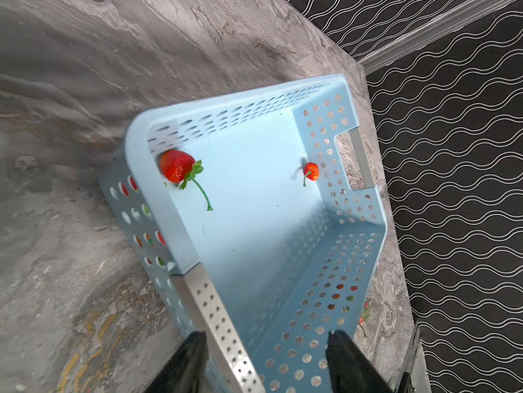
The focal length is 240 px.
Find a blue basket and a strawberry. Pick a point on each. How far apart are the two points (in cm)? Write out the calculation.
Blue basket: at (286, 245), depth ≈ 30.2 cm
Strawberry: at (179, 166), depth ≈ 19.0 cm
Difference in the image plane ≈ 11.6 cm
Depth difference = 30.2 − 19.0 = 11.2 cm
Straight-line distance = √(difference in the image plane² + depth difference²) = √(11.6² + 11.2²) = 16.1 cm
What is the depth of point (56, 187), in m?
0.14
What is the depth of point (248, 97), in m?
0.15
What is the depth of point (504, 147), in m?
0.58
